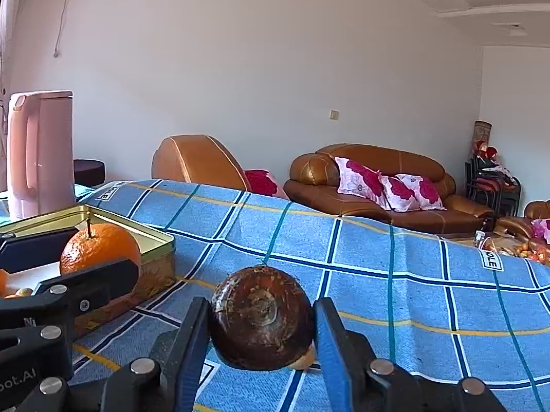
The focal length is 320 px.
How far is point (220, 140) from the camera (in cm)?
256.5
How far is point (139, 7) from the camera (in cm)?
195.1
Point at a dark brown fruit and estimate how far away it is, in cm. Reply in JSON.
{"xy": [262, 324], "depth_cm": 10.8}
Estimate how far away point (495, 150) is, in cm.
311.4
